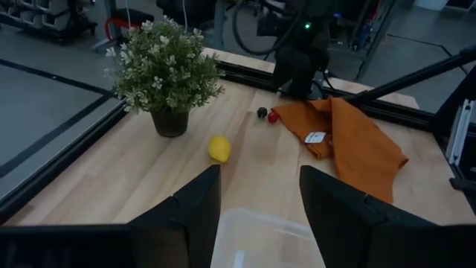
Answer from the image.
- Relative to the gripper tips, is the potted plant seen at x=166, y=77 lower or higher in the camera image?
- higher
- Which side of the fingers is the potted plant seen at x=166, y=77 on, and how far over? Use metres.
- left 0.127 m
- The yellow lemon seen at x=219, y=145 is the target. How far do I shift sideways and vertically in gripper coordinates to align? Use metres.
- left 0.051 m; down 0.118 m
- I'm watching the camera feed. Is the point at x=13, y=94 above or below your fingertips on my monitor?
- above
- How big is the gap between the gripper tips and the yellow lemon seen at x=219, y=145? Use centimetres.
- 35.3 cm
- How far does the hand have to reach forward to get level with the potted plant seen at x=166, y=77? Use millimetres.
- 291 mm
